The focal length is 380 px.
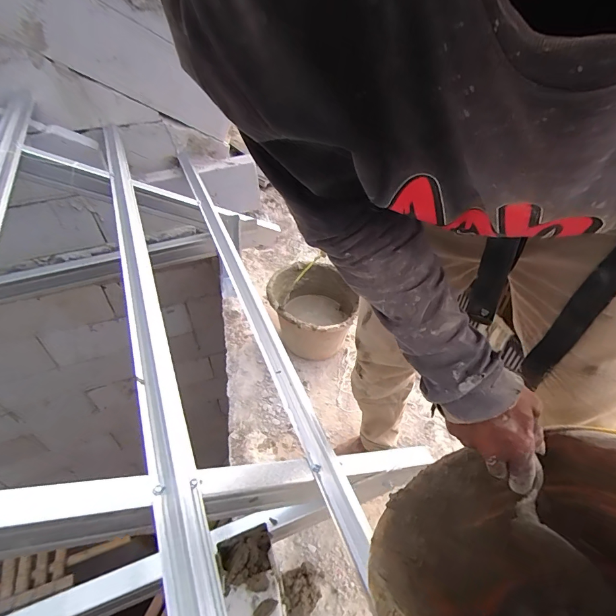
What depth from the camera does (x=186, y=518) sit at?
411 millimetres

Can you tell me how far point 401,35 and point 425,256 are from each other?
213 millimetres

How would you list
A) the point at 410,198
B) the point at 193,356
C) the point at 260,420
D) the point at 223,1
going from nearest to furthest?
the point at 223,1 < the point at 410,198 < the point at 260,420 < the point at 193,356

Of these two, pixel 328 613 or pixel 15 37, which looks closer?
pixel 328 613

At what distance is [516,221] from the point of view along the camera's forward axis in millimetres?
235

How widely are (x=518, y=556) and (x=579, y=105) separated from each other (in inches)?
19.61

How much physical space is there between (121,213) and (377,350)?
0.69 metres

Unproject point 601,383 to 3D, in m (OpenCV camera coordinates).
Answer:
(0.333, 0.086, 0.427)

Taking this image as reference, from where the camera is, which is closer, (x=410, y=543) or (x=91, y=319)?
(x=410, y=543)

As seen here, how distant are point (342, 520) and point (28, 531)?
0.35 m

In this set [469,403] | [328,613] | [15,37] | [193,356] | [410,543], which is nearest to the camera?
[469,403]

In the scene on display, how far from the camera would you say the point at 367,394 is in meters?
0.68

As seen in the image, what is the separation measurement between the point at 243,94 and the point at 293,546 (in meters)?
0.80

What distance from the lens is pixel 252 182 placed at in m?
1.46

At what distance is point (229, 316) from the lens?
1.19 meters

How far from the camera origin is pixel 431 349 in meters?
0.35

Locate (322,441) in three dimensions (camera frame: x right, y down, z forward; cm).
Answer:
(2.3, 21.2, 59.8)

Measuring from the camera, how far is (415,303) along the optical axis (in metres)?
0.35

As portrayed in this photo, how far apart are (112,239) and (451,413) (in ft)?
4.76

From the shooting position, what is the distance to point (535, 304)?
0.47 metres

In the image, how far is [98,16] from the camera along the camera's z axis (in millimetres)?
1128

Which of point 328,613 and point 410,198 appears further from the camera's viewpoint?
point 328,613

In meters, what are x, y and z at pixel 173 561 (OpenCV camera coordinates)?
(-0.134, 0.252, 0.374)
